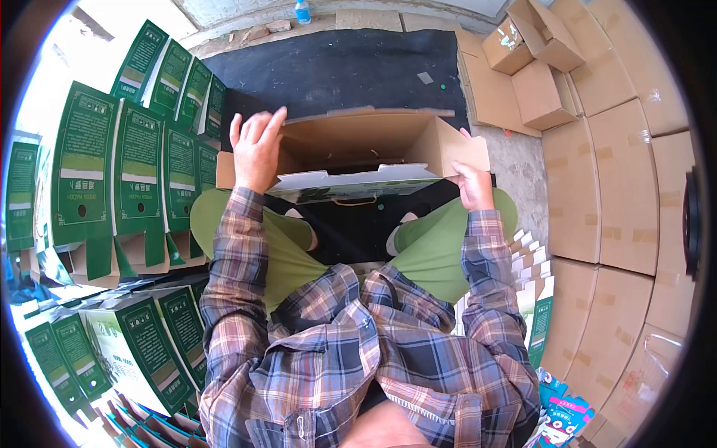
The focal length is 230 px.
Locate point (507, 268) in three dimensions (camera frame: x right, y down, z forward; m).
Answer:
(0.263, 0.076, 0.317)

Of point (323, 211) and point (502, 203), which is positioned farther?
point (323, 211)

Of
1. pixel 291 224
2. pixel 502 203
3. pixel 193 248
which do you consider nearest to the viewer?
pixel 502 203

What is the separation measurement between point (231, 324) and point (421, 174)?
366mm

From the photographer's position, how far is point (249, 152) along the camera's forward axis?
0.987ft

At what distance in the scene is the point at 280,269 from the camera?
0.418 metres

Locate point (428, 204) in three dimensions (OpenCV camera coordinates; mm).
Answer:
(259, -61, 753)

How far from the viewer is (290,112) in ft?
2.572

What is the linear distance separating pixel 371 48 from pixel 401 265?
0.845 m

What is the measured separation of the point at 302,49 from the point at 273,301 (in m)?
0.929

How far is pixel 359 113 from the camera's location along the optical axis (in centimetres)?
33.5

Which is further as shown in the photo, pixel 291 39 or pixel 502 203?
pixel 291 39

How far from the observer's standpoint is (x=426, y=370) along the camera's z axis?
0.201m

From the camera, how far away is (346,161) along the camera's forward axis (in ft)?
2.330

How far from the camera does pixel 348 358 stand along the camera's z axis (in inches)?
8.58

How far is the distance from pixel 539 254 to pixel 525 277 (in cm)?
13.1

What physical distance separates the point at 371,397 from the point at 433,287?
31.9 centimetres

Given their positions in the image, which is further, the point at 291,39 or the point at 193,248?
the point at 291,39

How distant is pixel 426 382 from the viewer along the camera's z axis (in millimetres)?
177

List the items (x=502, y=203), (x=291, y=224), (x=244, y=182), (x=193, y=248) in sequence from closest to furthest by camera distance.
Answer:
(x=244, y=182)
(x=502, y=203)
(x=193, y=248)
(x=291, y=224)

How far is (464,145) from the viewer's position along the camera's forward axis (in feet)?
1.198

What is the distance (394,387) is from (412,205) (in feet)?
2.139

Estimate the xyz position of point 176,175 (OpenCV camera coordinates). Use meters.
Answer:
(-0.400, -0.108, 0.401)
